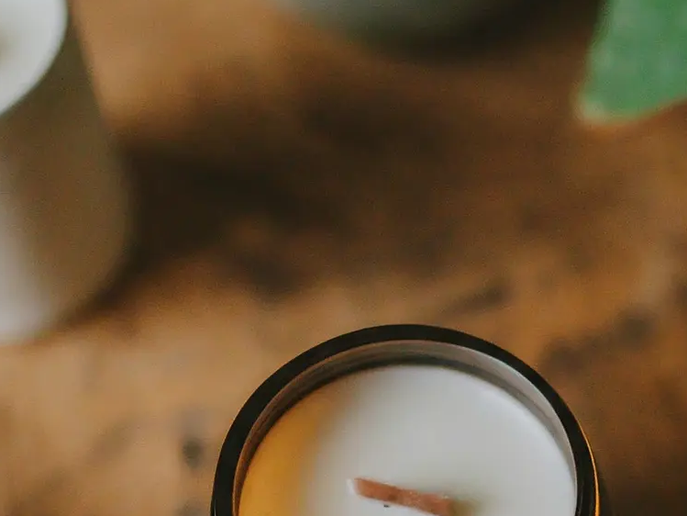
Tip to tip, the wooden wick at pixel (x=405, y=498) measures about two centimetres.
The wooden wick at pixel (x=405, y=498) has a depth from the camera of thirty-seven centimetres.
